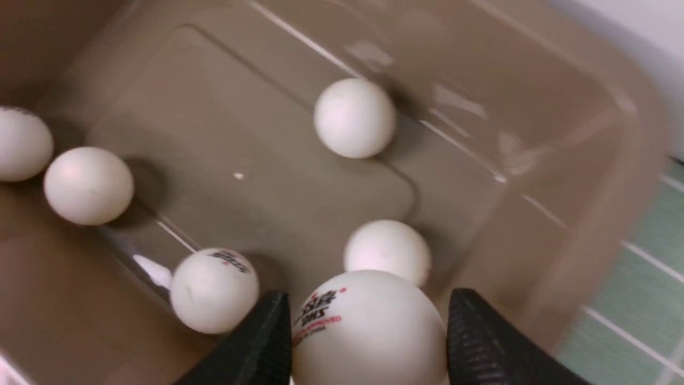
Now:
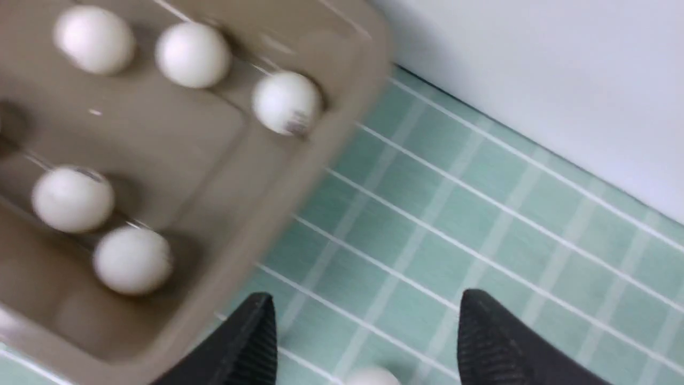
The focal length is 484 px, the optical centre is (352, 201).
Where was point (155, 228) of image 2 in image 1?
hidden
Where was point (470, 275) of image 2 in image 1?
out of view
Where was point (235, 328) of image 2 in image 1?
on the gripper
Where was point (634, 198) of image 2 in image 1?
out of view
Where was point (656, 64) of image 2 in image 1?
out of view
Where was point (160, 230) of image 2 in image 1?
hidden
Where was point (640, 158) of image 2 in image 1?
out of view
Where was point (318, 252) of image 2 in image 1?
hidden
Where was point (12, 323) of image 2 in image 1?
out of view
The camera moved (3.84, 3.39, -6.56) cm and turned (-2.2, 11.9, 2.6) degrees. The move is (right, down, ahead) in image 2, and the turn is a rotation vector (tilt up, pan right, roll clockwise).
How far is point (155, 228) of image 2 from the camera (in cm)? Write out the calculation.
Match in image 1: hidden, so can't triangulate
Estimated depth ≈ 30.9 cm
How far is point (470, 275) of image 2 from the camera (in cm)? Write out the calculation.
Match in image 1: out of view, so can't triangulate
Estimated depth ≈ 32.9 cm
